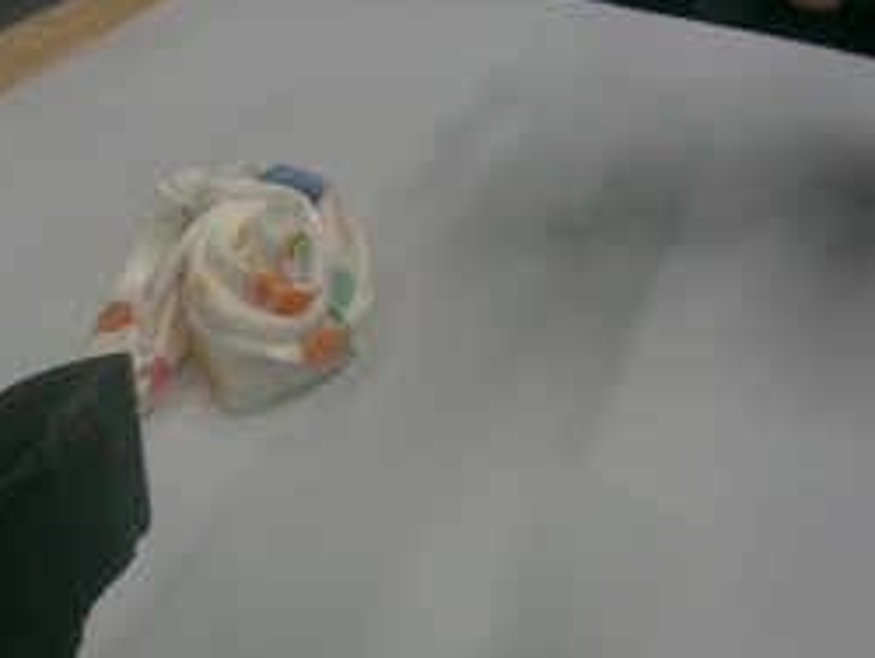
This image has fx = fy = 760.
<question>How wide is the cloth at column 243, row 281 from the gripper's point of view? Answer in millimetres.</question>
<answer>95</answer>
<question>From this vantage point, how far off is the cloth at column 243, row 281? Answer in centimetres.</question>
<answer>25.2</answer>
